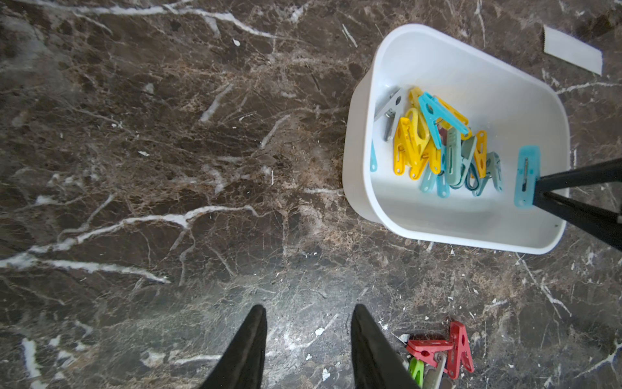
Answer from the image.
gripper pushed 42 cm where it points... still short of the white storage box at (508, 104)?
No

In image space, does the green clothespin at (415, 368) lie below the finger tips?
Yes.

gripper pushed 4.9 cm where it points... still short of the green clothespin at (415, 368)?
Yes

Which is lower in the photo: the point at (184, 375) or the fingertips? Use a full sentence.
The point at (184, 375) is lower in the photo.

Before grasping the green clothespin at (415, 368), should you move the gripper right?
Yes

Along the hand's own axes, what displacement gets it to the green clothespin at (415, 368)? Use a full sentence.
The hand-frame displacement from the fingertips to the green clothespin at (415, 368) is 11.5 cm right, 17.0 cm down and 6.6 cm forward.

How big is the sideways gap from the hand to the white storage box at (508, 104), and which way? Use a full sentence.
To be in line with the white storage box at (508, 104), the fingertips should slide 23.0 cm right.

